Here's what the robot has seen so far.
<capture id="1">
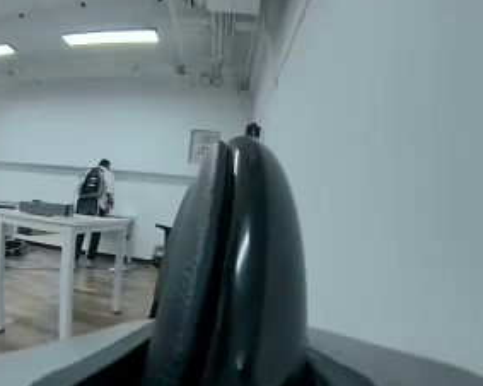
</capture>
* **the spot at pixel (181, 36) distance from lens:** 10.3 ft
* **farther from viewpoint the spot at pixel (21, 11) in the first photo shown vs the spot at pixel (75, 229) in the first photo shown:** the spot at pixel (21, 11) in the first photo shown
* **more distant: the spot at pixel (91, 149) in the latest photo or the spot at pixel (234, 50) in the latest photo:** the spot at pixel (91, 149) in the latest photo
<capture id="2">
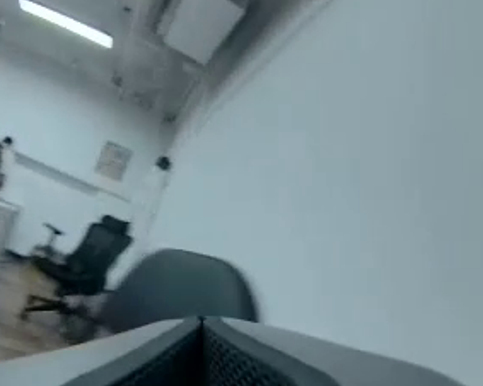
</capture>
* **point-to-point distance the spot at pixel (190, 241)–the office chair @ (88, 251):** 4.4 ft
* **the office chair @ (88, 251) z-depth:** 7.0 ft
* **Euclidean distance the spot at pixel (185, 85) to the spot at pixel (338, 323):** 12.2 ft
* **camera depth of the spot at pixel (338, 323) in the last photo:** 1.7 ft
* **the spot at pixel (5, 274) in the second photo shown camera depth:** 7.0 ft
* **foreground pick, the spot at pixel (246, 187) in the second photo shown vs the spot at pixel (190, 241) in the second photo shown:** the spot at pixel (246, 187) in the second photo shown
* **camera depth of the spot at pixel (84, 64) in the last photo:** 11.6 ft
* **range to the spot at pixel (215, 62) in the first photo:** 11.8 ft
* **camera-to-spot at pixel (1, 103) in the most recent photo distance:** 9.6 ft
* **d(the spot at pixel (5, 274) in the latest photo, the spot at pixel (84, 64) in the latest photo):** 11.3 ft
